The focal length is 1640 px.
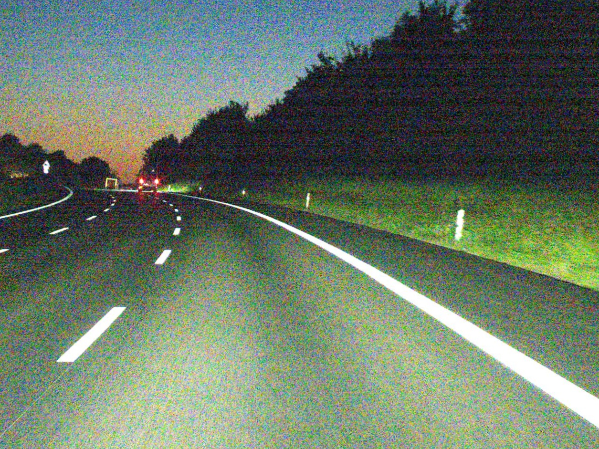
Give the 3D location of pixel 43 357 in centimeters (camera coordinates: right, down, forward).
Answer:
(-224, 116, 1426)

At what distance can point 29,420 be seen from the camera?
422 inches

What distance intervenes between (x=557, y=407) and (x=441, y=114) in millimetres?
68335

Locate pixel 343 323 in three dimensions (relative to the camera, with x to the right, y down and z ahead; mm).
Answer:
(486, 1098, 18240)

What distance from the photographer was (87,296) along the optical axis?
874 inches

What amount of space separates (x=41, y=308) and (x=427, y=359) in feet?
23.1

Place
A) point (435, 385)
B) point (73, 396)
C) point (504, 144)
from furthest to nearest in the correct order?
point (504, 144) > point (435, 385) > point (73, 396)

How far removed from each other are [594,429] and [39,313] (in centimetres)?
1007

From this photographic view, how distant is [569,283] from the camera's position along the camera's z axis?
25.5m

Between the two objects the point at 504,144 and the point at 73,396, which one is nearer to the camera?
the point at 73,396

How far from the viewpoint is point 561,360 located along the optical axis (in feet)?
47.1

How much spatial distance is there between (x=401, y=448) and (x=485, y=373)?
3.90 m

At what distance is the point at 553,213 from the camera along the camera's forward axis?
4094 cm

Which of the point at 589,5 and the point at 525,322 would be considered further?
the point at 589,5

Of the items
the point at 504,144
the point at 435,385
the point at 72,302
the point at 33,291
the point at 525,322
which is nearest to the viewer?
the point at 435,385

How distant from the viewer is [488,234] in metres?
41.3

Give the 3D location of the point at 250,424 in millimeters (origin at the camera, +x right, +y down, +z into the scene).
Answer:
(-314, 1282, 10543)

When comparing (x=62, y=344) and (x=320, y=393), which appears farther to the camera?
(x=62, y=344)

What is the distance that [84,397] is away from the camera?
11816mm

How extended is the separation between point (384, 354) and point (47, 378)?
3406 millimetres

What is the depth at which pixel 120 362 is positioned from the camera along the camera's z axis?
14.1m

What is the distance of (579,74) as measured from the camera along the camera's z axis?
51.9 meters

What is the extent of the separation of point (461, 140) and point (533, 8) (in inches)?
253
